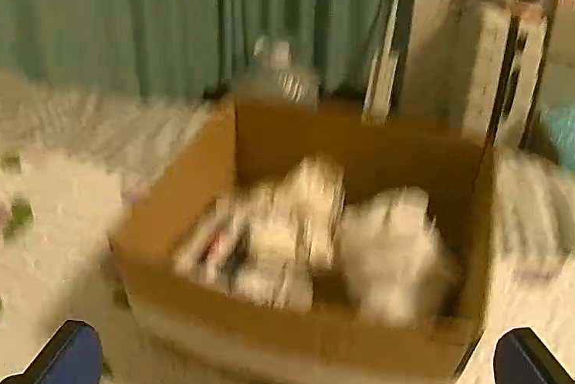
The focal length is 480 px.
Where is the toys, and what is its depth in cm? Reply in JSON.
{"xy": [394, 251], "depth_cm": 29.6}
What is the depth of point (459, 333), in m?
0.205
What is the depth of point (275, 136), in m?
0.379
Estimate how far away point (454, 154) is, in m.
0.341
